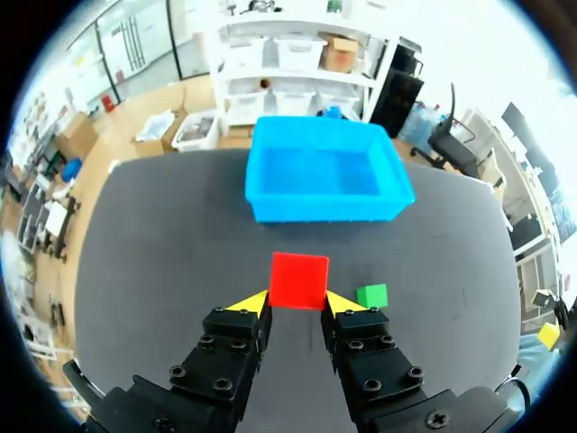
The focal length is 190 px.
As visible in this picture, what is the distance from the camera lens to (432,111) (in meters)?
1.303

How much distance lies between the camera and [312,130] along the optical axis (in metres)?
0.306

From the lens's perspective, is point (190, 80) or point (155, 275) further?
point (190, 80)

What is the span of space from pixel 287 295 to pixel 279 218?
166 mm

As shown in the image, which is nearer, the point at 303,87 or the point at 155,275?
the point at 155,275

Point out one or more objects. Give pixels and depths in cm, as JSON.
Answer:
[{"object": "blue plastic box", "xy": [325, 207], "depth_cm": 24.2}]

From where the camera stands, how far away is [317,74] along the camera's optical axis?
936 millimetres

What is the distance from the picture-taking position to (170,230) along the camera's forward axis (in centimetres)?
25.8

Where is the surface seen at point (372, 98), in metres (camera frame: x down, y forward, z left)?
(-0.883, 1.090, -0.549)

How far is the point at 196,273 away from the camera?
0.234 m

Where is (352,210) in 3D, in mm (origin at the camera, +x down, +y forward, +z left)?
(-14, 252, -77)

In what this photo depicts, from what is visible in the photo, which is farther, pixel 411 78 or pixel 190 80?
pixel 190 80

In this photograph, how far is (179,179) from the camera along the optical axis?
0.991 feet

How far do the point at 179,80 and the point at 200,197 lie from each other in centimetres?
315.7

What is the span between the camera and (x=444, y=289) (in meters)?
0.245

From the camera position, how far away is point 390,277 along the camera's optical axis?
25.2 centimetres

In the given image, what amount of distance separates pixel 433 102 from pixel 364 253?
6.870 feet

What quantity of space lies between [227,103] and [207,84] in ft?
4.156
